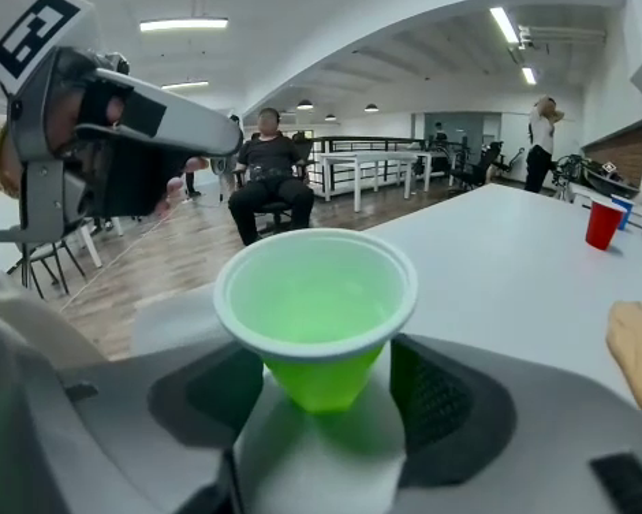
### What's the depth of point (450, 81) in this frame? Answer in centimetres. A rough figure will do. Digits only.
354

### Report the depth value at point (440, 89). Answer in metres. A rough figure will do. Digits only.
3.73

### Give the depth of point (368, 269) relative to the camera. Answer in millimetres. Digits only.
90

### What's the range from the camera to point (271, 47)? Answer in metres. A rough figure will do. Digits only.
2.68

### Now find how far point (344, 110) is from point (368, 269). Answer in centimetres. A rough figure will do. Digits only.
579

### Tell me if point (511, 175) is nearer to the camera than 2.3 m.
No.

